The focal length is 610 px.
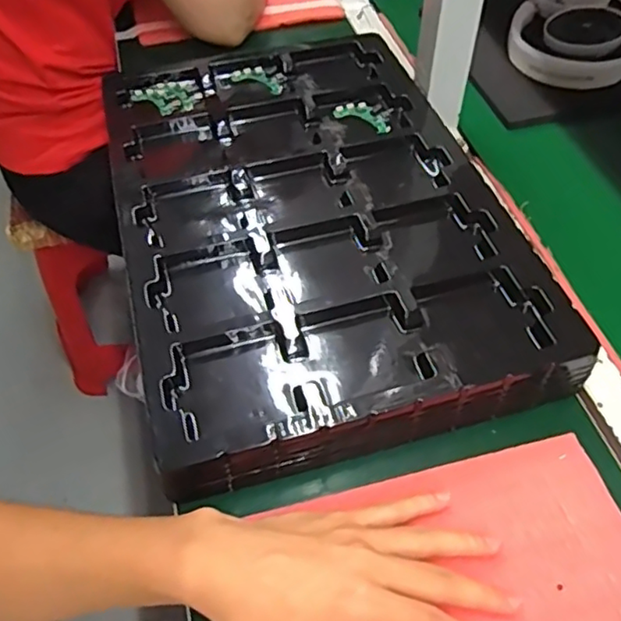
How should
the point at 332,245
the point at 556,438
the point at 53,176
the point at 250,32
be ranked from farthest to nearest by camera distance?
the point at 53,176 → the point at 250,32 → the point at 332,245 → the point at 556,438

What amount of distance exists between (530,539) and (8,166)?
0.838 m

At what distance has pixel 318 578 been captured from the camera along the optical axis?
1.057 feet

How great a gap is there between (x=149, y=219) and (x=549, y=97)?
45.6 cm

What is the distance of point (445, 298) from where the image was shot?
1.546 feet

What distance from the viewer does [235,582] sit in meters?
0.328

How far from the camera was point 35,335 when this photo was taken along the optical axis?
1525 mm

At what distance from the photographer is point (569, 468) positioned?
1.350ft

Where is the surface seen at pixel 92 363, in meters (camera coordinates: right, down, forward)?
(-0.454, 0.111, 1.279)

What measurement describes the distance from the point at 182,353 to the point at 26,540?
5.91 inches

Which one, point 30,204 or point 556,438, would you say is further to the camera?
point 30,204

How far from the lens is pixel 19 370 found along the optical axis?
151.9 centimetres

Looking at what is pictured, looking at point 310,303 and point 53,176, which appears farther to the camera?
point 53,176

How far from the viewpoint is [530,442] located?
42.6 cm

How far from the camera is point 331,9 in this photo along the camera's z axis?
2.629ft

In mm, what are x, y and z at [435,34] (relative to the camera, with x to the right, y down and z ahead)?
(116, -256, 571)

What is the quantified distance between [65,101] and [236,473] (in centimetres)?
64.7

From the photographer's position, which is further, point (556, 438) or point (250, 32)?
point (250, 32)

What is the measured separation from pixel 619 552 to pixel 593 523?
21 millimetres

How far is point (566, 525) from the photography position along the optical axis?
38.8 cm

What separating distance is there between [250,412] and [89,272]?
133.5cm

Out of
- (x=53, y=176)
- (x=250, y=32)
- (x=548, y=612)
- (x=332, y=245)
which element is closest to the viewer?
(x=548, y=612)

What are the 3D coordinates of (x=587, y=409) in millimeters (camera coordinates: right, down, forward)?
(200, 72, 445)
